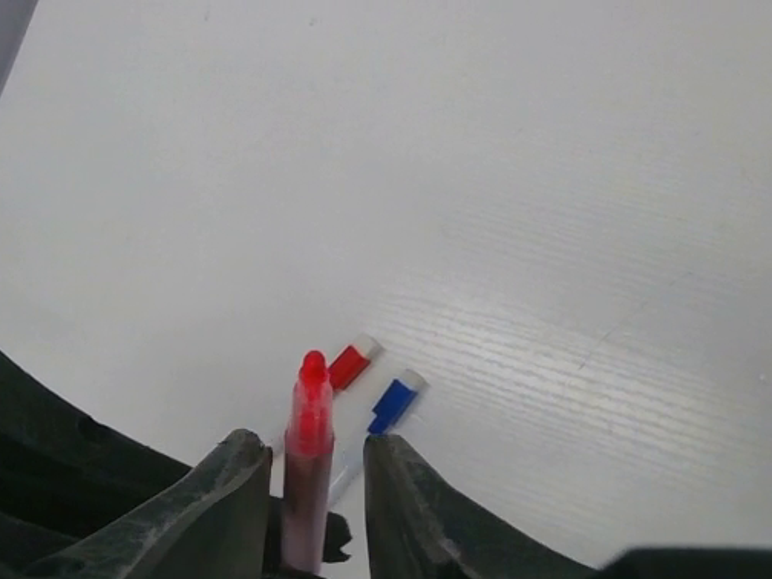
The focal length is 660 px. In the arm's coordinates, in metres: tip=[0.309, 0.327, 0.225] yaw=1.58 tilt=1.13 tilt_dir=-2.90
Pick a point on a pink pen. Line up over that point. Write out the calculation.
Pink pen: at (307, 458)
Going straight down, the gripper lands at: (316, 445)
Offset right in the image ~ 0.001 m
Offset up in the image ~ -0.004 m
Image right, in the arm's axes = (cos(yaw), sin(yaw)) = (cos(1.58), sin(1.58)) = (-0.009, 1.000)
Image up, in the arm's axes = (-sin(yaw), cos(yaw)) = (-1.000, -0.009)
Move = offset right * image right + offset up * image up = 0.001 * (-0.009, 1.000) + (-0.004) * (-1.000, -0.009) = (0.004, 0.001) m
Goal = tip + move = (0.309, 0.327) + (0.004, 0.001) = (0.313, 0.328) m
Length of the move = sqrt(0.004**2 + 0.001**2) = 0.004 m
Lined up to begin with (within 0.02 m)? 0.004 < 0.02, so yes
